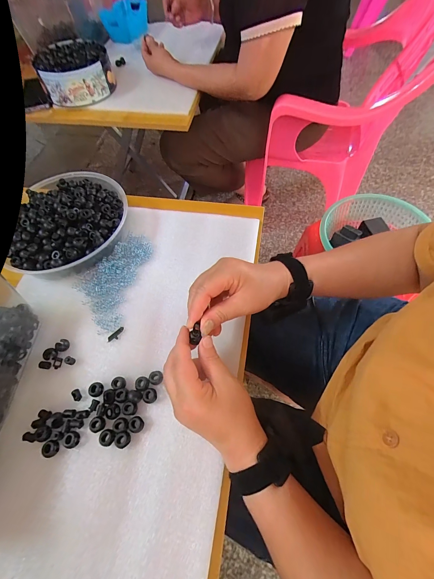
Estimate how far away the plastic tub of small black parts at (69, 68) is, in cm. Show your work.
Edge pixels: (36, 73), (113, 73)
Actual size ≈ 20.0 cm
Size in pixels = 113 − 36 = 77 px
Focal length ≈ 270 px
Distance from the camera = focal length × actual size / size in pixels = 270 × 20.0 / 77 = 70.1 cm
